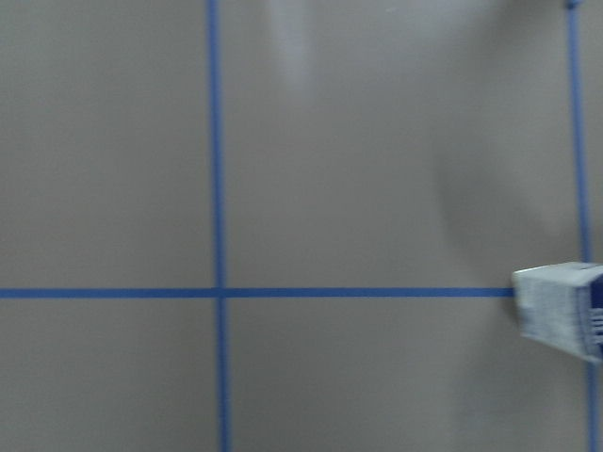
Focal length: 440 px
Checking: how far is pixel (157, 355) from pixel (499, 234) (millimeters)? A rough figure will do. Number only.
380

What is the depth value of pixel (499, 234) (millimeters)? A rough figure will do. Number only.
472

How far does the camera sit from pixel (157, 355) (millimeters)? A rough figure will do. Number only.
444

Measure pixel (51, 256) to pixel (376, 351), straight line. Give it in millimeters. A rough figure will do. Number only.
345

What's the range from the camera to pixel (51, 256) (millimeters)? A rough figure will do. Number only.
439

